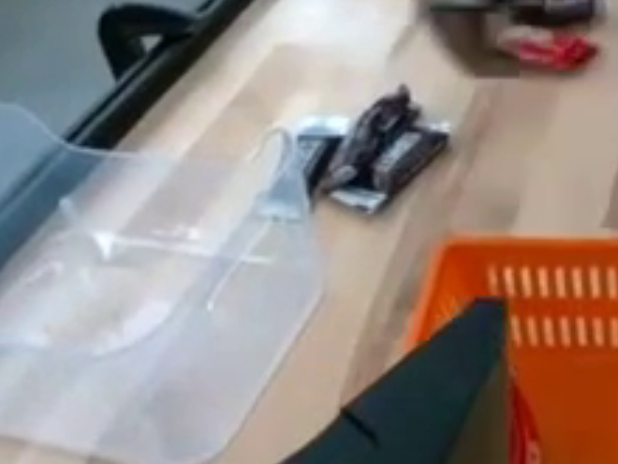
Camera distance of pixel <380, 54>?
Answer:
approximately 61.5 centimeters
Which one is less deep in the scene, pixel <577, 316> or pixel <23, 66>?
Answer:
pixel <577, 316>
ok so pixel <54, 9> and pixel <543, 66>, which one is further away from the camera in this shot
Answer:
pixel <54, 9>
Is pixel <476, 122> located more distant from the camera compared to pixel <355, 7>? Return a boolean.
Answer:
false
